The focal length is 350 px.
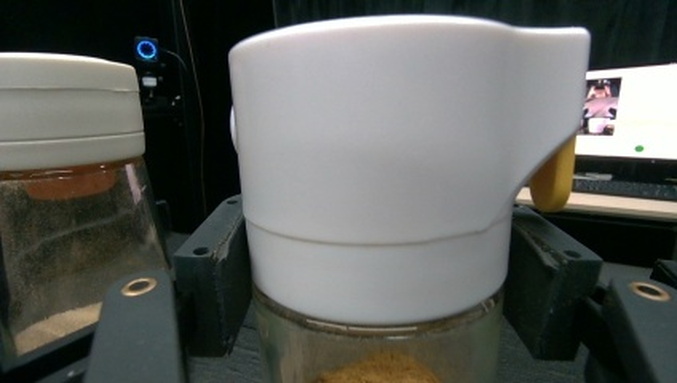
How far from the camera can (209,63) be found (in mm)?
1140

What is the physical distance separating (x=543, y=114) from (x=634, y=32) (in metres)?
2.65

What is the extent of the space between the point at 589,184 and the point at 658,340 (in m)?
1.67

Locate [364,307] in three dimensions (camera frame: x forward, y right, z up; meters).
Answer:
(0.063, 0.005, -0.021)

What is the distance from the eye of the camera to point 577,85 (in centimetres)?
6.3

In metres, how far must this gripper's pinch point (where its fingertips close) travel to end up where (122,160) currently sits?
0.09

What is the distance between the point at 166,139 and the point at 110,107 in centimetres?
119.1

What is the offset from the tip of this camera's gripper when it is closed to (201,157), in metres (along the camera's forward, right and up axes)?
(1.106, -0.487, 0.126)

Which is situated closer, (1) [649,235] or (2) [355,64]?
(2) [355,64]

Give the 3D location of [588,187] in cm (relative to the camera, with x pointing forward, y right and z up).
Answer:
(138.0, 100.3, 1.5)

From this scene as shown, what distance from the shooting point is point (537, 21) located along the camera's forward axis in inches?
85.84

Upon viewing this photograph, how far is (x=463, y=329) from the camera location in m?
0.07

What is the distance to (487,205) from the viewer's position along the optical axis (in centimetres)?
6.1

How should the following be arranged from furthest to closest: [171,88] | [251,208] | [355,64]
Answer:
[171,88] → [251,208] → [355,64]

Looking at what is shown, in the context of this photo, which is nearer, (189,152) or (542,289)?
(542,289)

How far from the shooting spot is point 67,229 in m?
0.12

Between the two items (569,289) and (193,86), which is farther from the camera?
(193,86)

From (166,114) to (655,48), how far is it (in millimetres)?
2491

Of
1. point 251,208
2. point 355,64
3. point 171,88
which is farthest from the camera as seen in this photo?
point 171,88

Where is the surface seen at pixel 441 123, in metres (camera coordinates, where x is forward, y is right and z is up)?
(0.053, 0.016, 0.010)

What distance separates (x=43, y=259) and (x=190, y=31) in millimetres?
1188

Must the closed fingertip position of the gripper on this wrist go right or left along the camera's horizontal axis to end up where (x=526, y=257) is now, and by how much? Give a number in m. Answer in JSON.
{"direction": "right", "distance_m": 0.033}

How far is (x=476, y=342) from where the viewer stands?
72 mm

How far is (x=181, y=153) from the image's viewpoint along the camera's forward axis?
1.21 m

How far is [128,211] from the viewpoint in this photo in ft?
0.43

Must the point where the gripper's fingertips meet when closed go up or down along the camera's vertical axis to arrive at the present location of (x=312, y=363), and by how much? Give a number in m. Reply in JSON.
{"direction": "down", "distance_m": 0.029}
